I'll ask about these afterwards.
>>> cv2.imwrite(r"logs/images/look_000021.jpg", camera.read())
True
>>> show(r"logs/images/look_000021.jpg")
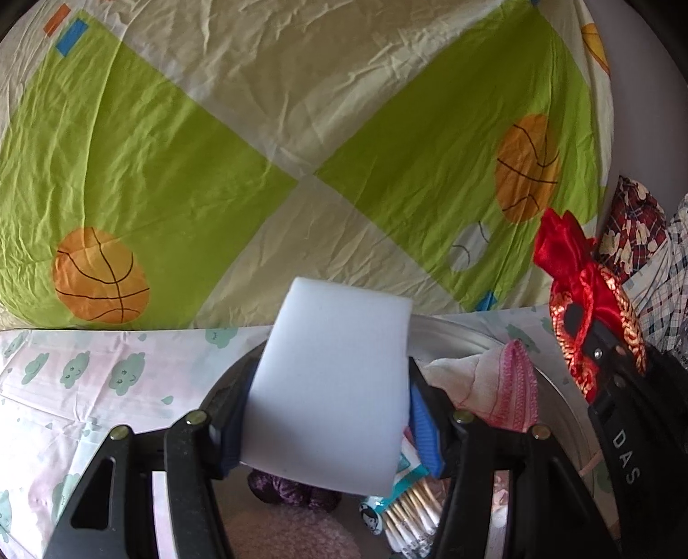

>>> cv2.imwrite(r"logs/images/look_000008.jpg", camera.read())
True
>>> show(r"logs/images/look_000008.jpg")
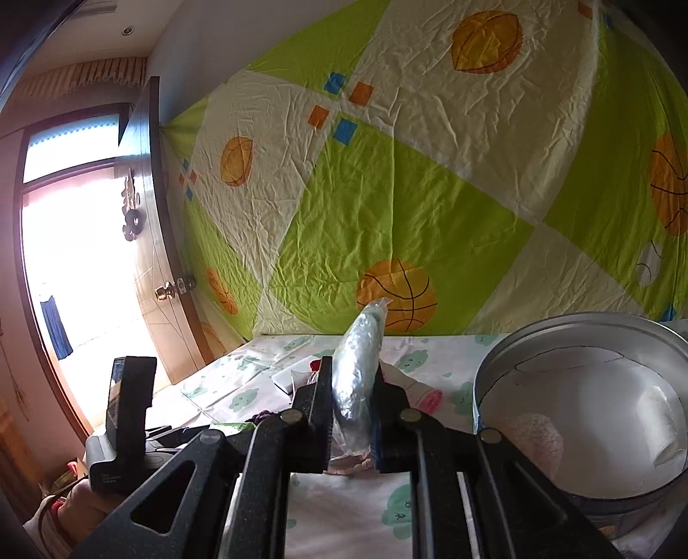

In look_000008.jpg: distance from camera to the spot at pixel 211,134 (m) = 0.546
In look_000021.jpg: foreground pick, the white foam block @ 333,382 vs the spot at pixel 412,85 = white foam block @ 333,382
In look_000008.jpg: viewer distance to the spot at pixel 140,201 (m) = 0.807
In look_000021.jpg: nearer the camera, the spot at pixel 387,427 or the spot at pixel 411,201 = spot at pixel 387,427
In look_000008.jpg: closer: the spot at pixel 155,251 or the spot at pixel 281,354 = spot at pixel 281,354
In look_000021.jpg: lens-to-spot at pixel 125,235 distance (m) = 0.210
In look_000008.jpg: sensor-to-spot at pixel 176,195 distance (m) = 0.724
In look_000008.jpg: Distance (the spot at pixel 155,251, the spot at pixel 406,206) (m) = 0.935
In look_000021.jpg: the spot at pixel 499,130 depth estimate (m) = 0.268
